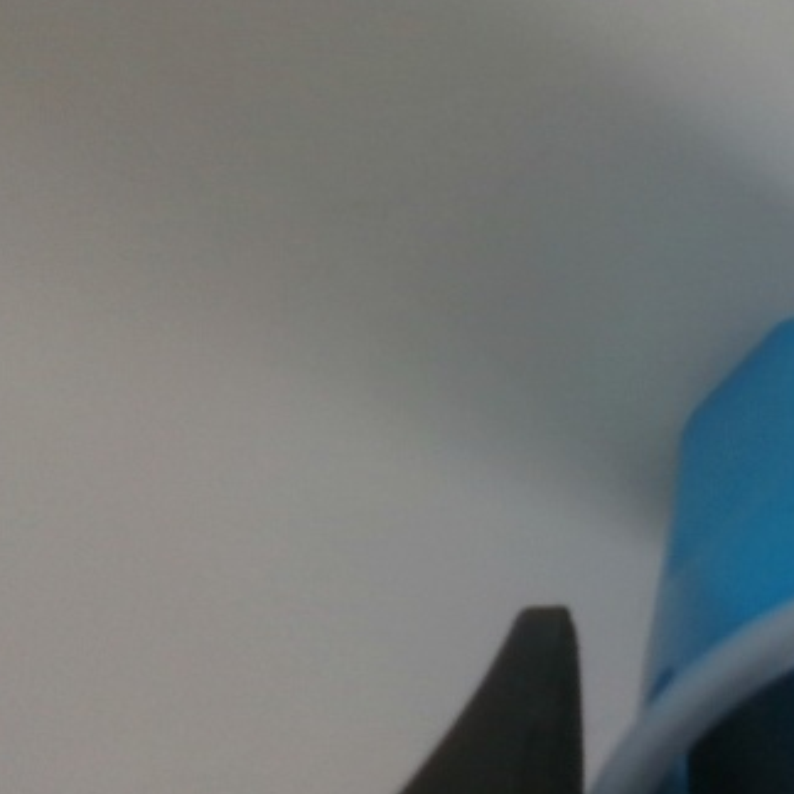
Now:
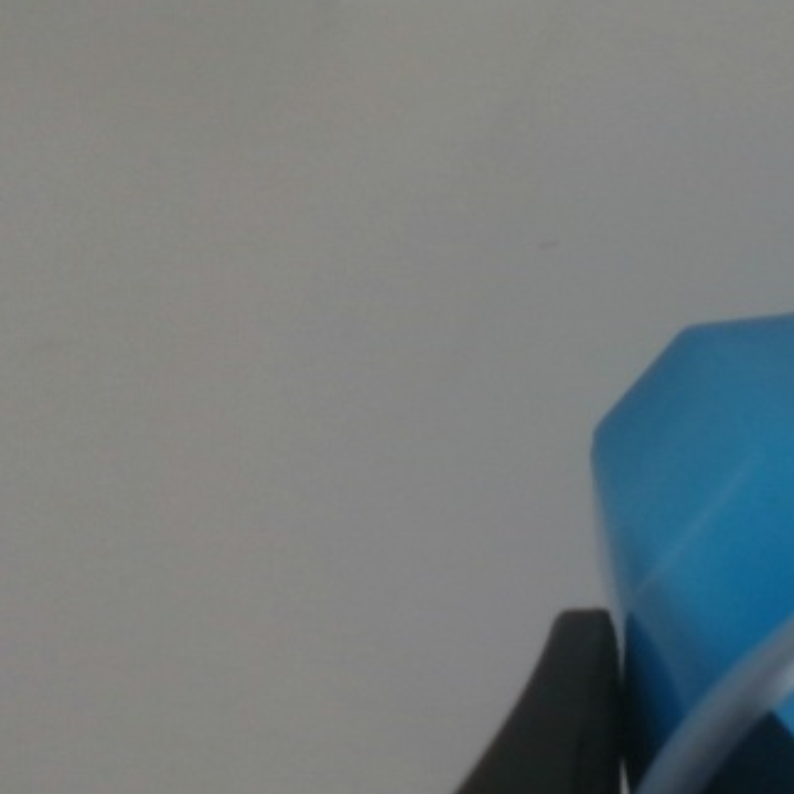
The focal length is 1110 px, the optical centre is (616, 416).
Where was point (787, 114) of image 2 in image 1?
out of view
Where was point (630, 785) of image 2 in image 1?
on the gripper
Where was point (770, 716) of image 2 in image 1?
on the gripper
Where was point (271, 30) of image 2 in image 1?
out of view
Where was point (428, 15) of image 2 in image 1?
out of view
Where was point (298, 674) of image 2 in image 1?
out of view
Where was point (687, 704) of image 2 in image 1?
on the gripper
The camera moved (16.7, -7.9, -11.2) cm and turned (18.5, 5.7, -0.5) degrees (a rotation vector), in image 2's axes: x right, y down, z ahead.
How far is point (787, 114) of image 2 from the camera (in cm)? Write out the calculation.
Same point in image 1: out of view, so can't triangulate
Depth by eye ≈ 25.2 cm
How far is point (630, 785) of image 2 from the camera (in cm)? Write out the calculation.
Same point in image 1: it moves with the camera, so can't triangulate
Depth by eye ≈ 10.0 cm
